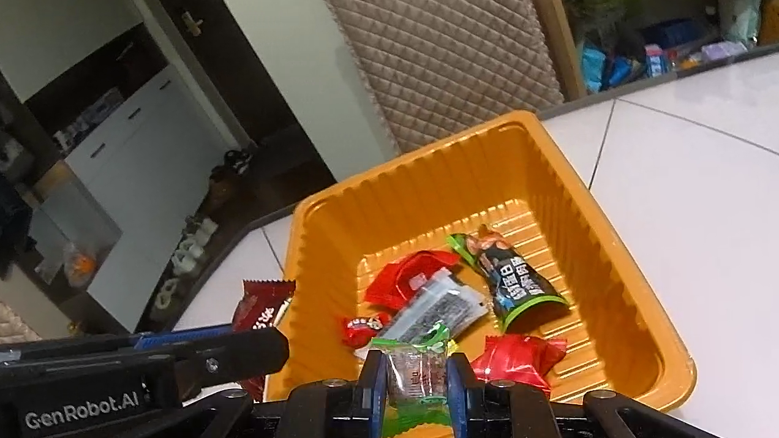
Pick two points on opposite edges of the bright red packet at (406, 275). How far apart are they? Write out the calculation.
Actual size ≈ 6.5 cm
Edge pixels: (371, 304), (439, 250)
Size in pixels = √((439 − 371)² + (304 − 250)²) = 87 px
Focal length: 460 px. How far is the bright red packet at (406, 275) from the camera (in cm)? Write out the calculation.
Distance = focal length × actual size ÷ size in pixels = 460 × 6.5 ÷ 87 = 34.4 cm
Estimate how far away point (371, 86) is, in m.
1.017
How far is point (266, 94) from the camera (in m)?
2.835
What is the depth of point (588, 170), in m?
0.378
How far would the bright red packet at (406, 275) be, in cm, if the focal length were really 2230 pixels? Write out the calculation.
Distance = focal length × actual size ÷ size in pixels = 2230 × 6.5 ÷ 87 = 166.6 cm
